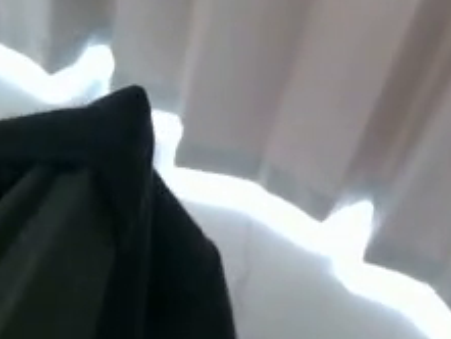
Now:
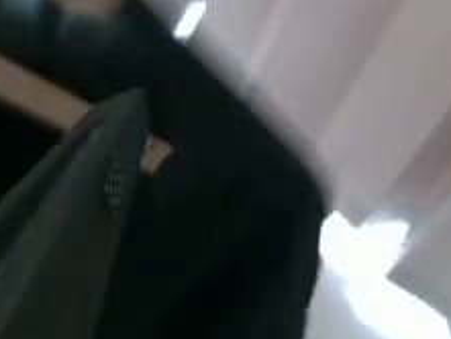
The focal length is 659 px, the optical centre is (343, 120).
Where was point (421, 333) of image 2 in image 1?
[406, 317]
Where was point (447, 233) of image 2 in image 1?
[408, 213]
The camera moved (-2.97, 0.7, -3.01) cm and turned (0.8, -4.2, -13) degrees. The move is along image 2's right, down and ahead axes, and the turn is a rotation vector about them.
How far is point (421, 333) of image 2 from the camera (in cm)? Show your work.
In image 1: (406, 317)
Lens distortion: small
With the camera's turn undone = (406, 317) rotated by (-0.8, 4.2, 13) degrees = (407, 343)
Disparity in x = 407 - 421 = -14 px
Pixels from centre = 407 - 343 = 64 px
Depth = (focal length * move right - pixels from centre * move ahead) / disparity = (659 * (-2.97) - 64 * (-3.01)) / (-14) = (-1957.23 - (-192.64)) / (-14) = -1764.59 / (-14) = 126.0 cm
